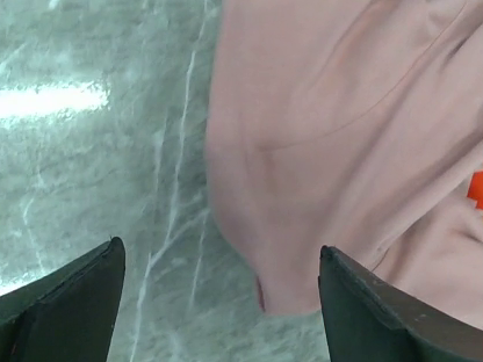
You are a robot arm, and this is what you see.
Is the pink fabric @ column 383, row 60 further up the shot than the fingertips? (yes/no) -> Yes.
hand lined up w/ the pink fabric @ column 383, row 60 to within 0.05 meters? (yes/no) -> No.
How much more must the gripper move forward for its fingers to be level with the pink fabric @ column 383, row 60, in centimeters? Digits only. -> 16
